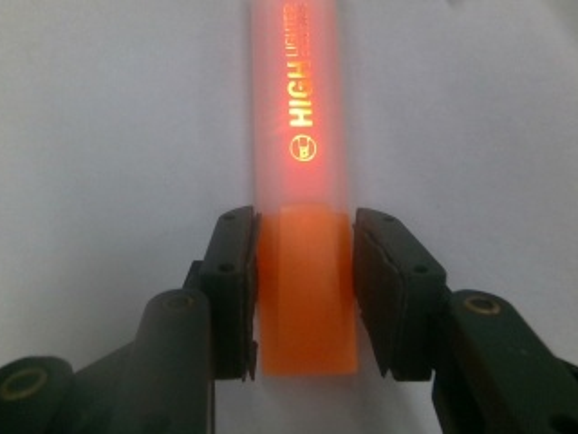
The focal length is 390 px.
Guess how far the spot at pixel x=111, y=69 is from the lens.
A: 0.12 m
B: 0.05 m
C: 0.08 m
A
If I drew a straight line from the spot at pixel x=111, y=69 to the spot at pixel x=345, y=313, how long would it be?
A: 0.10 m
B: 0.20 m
A
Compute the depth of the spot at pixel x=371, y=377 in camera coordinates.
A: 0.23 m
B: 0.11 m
B
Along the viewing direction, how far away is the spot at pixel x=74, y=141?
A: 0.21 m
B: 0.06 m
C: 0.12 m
C
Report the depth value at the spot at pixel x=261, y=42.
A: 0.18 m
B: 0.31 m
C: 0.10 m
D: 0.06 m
C
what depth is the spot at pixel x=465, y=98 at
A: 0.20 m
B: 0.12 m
B
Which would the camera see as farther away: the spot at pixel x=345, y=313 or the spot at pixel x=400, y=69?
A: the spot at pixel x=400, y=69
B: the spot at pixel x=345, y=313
A
